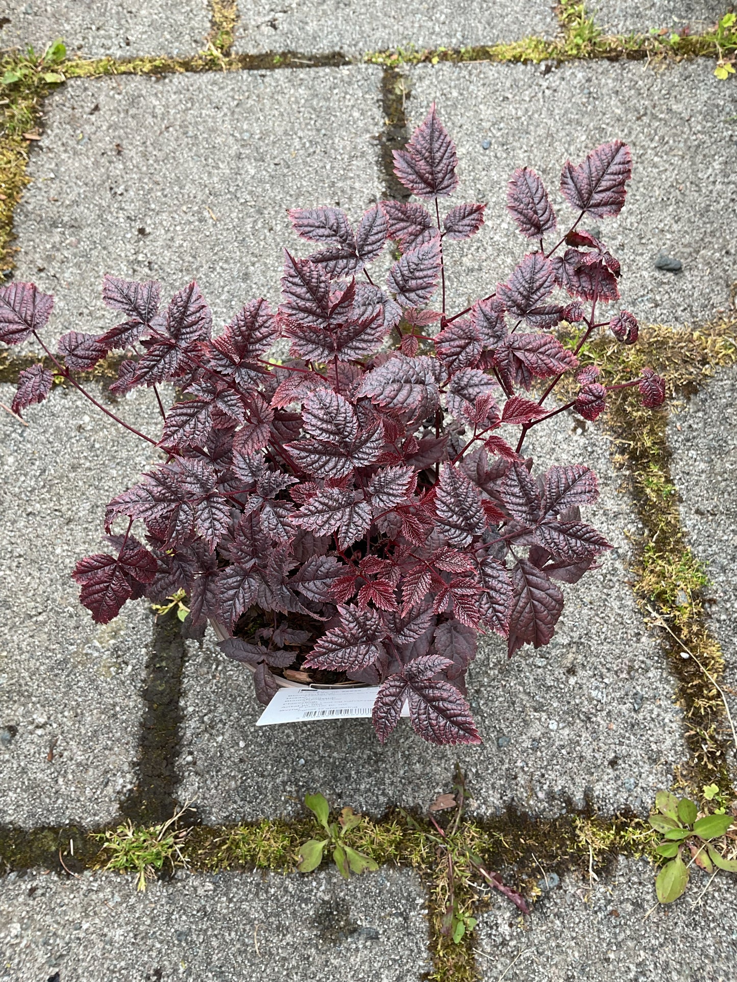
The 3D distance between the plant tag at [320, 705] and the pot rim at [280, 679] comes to 0.037 m.
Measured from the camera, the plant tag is 0.722 m away.
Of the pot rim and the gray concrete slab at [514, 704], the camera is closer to the pot rim.
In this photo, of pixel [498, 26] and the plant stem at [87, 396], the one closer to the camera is the plant stem at [87, 396].
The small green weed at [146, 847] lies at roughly 0.769 m from the camera.
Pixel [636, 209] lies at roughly 0.959 m from the camera.
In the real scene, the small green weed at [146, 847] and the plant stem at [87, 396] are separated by 0.345 m, point to point.
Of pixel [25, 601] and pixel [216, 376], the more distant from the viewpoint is pixel [25, 601].
